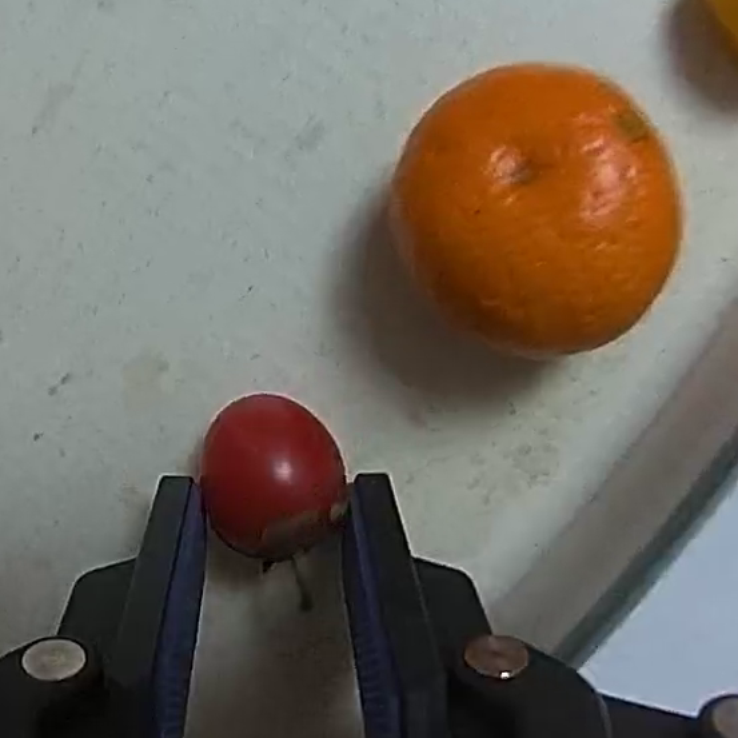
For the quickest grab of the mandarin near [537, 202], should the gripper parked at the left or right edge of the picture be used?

right

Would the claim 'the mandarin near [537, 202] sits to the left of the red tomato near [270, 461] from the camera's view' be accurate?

no

